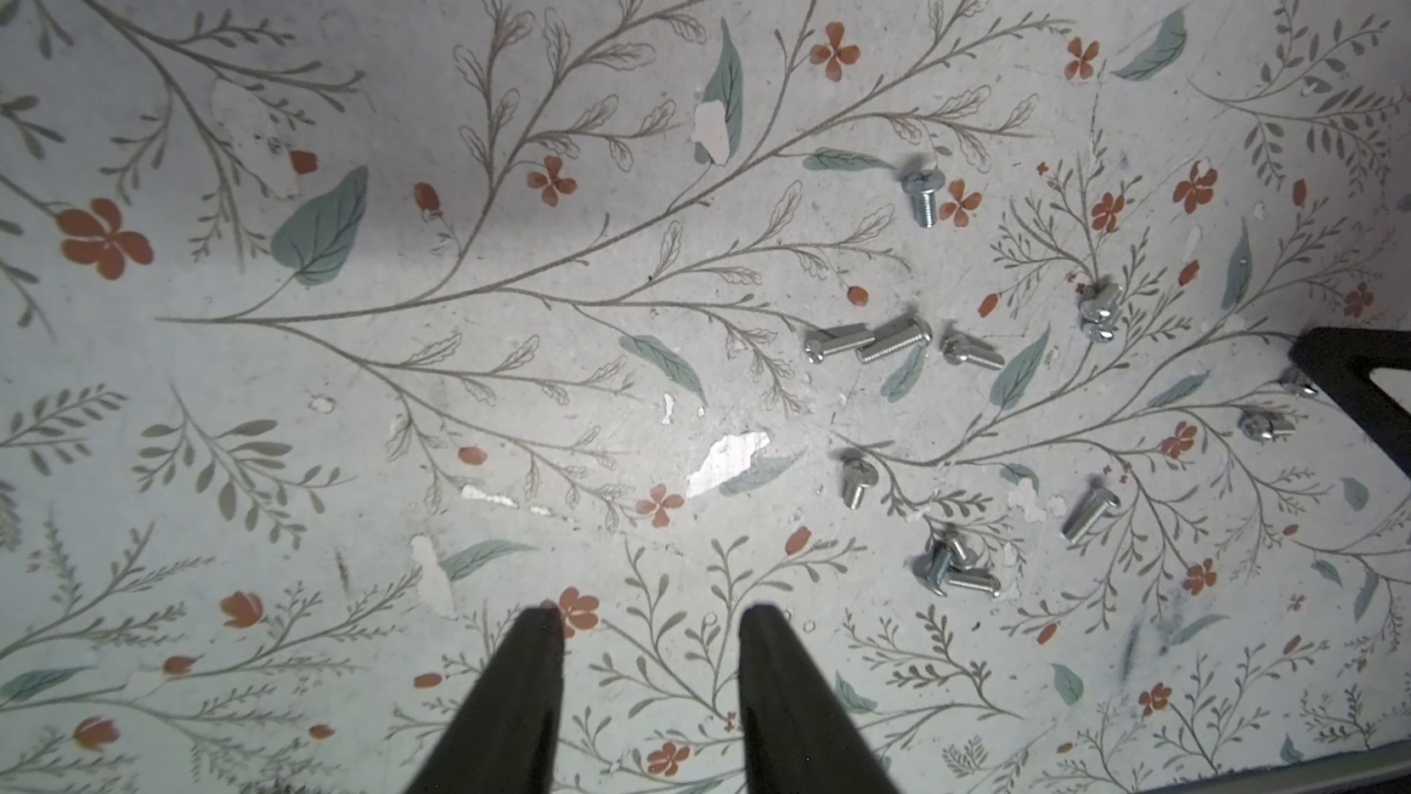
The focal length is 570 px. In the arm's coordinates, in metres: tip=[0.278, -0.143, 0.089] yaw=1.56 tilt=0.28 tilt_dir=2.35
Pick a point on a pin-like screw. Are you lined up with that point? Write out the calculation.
Pin-like screw: pixel (906, 332)
Where the gripper would land: (606, 412)
Error right in the picture ~ 0.095 m
Error up in the picture ~ 0.020 m
Picture right, in the arm's axes = (cos(yaw), sin(yaw)) = (cos(1.56), sin(1.56)) = (0.011, 1.000)
Picture up, in the arm's axes = (-sin(yaw), cos(yaw)) = (-1.000, 0.011)
Move = error right * picture right + error up * picture up = 0.095 * (0.011, 1.000) + 0.020 * (-1.000, 0.011) = (-0.019, 0.095) m
New position = tip + move = (0.278, -0.143) + (-0.019, 0.095) = (0.259, -0.048) m
Distance to move = sqrt((-0.019)**2 + 0.095**2) = 0.097 m
Lined up (within 0.02 m)? 0.097 >= 0.02, so no
